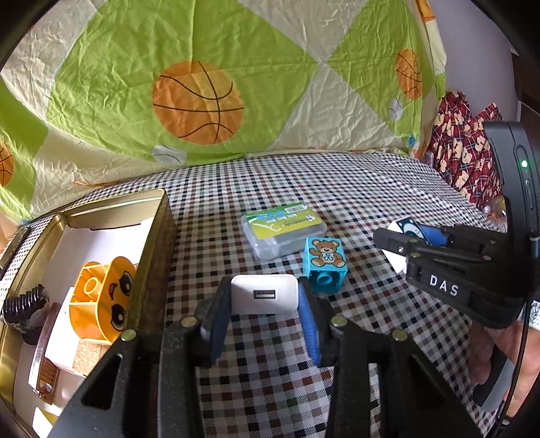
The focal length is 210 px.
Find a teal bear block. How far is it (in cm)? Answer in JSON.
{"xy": [325, 266], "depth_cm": 15.1}
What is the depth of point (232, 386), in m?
0.106
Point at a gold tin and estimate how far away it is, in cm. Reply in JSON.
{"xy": [153, 242], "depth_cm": 15.1}
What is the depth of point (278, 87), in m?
0.304
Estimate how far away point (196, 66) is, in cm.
23.7
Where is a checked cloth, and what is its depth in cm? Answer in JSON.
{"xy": [338, 189], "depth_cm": 31.0}
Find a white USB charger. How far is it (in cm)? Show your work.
Position in the image: (264, 293)
Endpoints: (264, 274), (264, 314)
Span in pixels = 314 − 274 = 40 px
Physical span ≈ 2.2 cm
Distance from the camera = focal length × physical span / span in pixels = 210 × 2.2 / 40 = 11.6 cm
